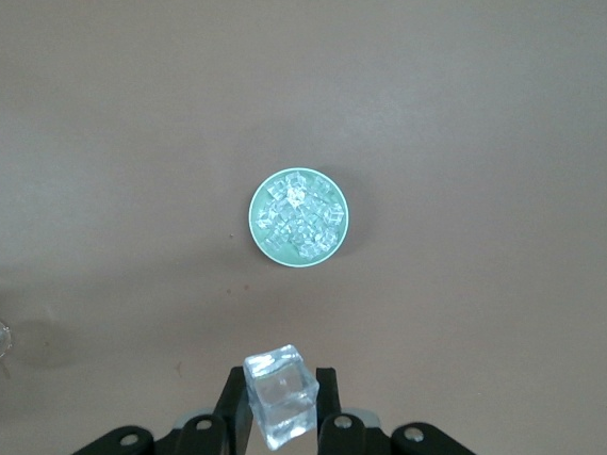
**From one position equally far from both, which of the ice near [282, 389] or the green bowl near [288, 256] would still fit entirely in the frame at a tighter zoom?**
the ice

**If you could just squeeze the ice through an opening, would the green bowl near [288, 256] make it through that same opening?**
no

